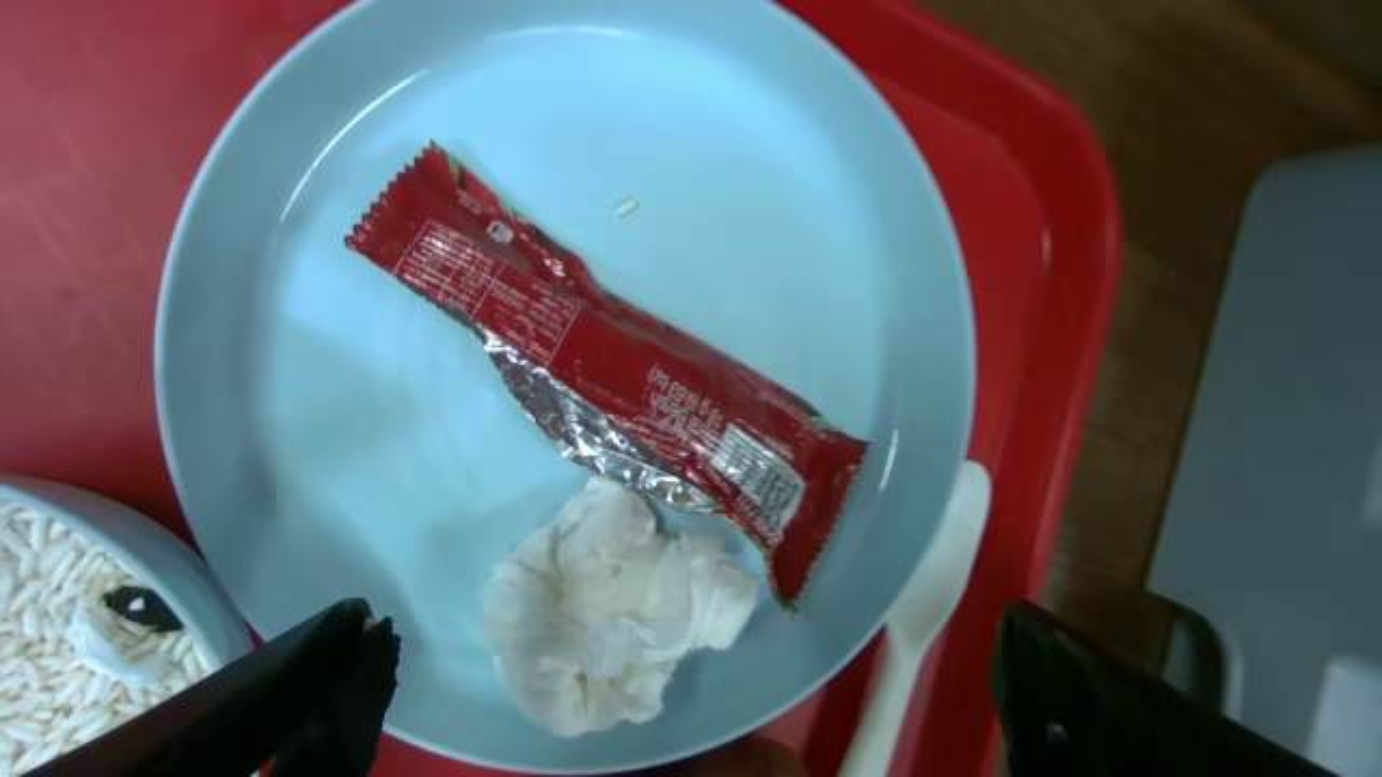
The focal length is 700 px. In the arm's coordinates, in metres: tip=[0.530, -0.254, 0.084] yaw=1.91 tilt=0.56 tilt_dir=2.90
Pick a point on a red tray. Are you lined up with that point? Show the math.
Red tray: at (126, 74)
Going straight down, the gripper lands at: (581, 529)
Gap right in the picture ≈ -0.097 m
Gap up in the picture ≈ 0.099 m
Picture right, in the arm's axes = (cos(yaw), sin(yaw)) = (cos(1.91), sin(1.91)) = (-0.333, 0.943)
Picture up, in the arm's axes = (-sin(yaw), cos(yaw)) = (-0.943, -0.333)
Move = gap right × picture right + gap up × picture up = -0.097 × (-0.333, 0.943) + 0.099 × (-0.943, -0.333) = (-0.061, -0.124) m
Target = tip + move = (0.530, -0.254) + (-0.061, -0.124) = (0.469, -0.378) m
Distance to move = √((-0.061)² + (-0.124)²) = 0.138 m
Lined up (within 0.02 m)? 0.138 ≥ 0.02, so no
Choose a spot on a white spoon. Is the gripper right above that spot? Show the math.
White spoon: at (929, 601)
Going straight down, the gripper lands at: (581, 529)
Gap right in the picture ≈ 0.098 m
Gap up in the picture ≈ -0.025 m
Picture right, in the arm's axes = (cos(yaw), sin(yaw)) = (cos(1.91), sin(1.91)) = (-0.333, 0.943)
Picture up, in the arm's axes = (-sin(yaw), cos(yaw)) = (-0.943, -0.333)
Move = gap right × picture right + gap up × picture up = 0.098 × (-0.333, 0.943) + (-0.025) × (-0.943, -0.333) = (-0.009, 0.101) m
Target = tip + move = (0.530, -0.254) + (-0.009, 0.101) = (0.521, -0.153) m
Distance to move = √((-0.009)² + 0.101²) = 0.101 m
Lined up (within 0.02 m)? 0.101 ≥ 0.02, so no
